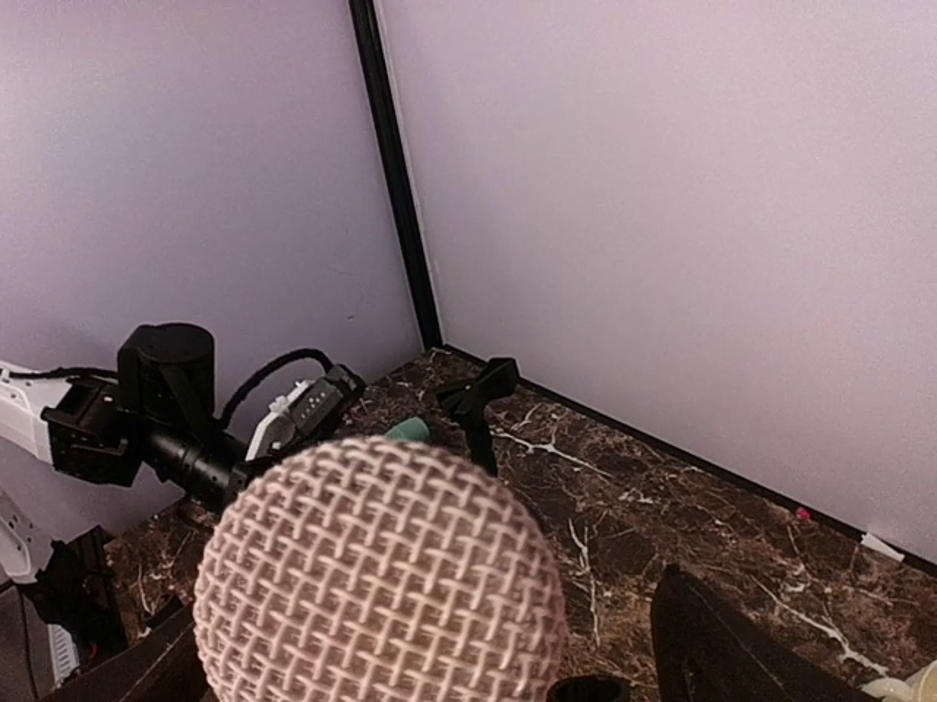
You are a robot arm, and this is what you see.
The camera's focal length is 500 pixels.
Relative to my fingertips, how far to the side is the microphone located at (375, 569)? Estimate: 11 millimetres to the left.
